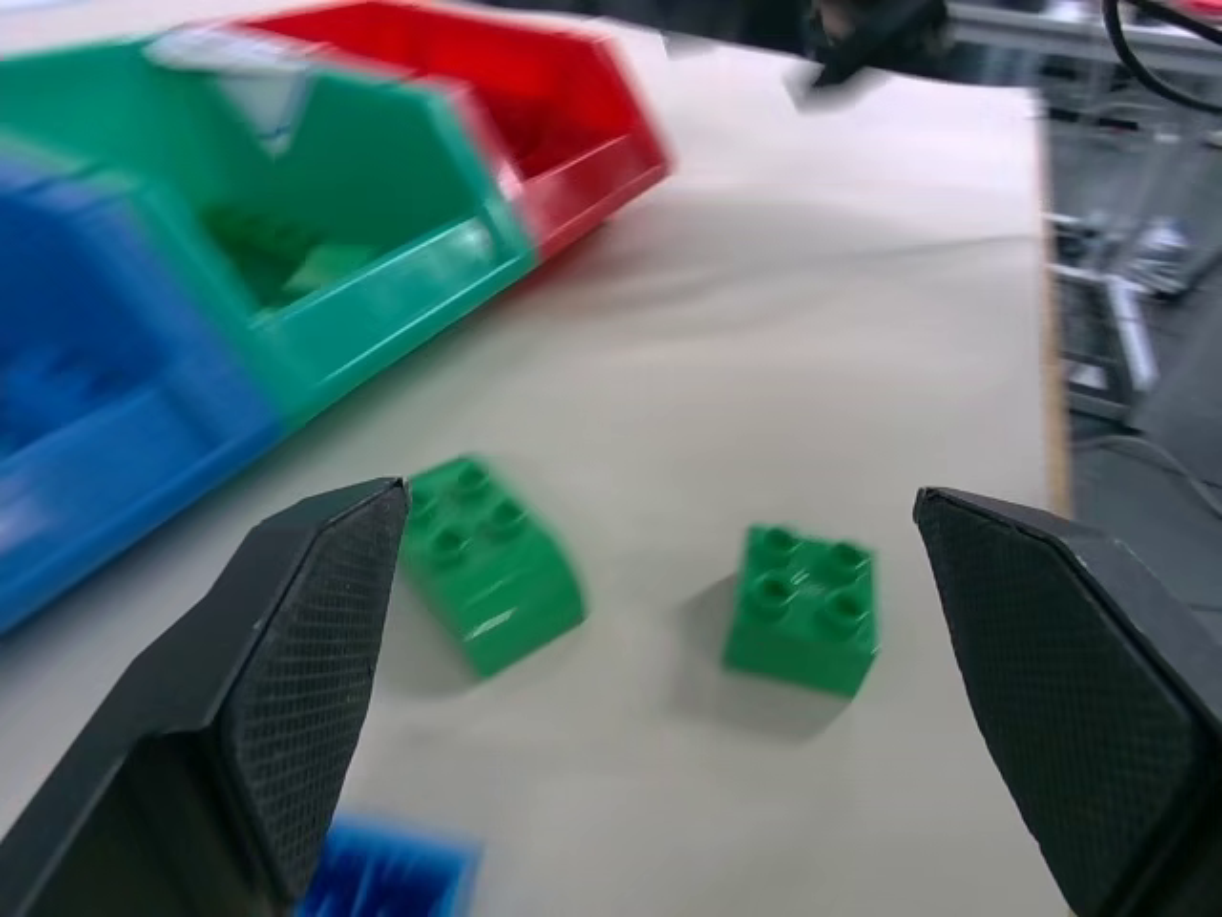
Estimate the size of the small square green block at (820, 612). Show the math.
True span ≈ 3.1 cm
Edge pixels: (735, 592), (874, 625)
Apparent span = √((874 − 735)² + (625 − 592)²) = 143 px
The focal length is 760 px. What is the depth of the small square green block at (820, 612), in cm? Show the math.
Depth = focal length × true span ÷ apparent span = 760 × 3.1 ÷ 143 = 16.5 cm
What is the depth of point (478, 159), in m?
0.259
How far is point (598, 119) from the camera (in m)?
0.343
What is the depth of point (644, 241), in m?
0.337
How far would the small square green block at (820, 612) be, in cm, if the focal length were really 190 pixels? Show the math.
Depth = focal length × true span ÷ apparent span = 190 × 3.1 ÷ 143 = 4.1 cm
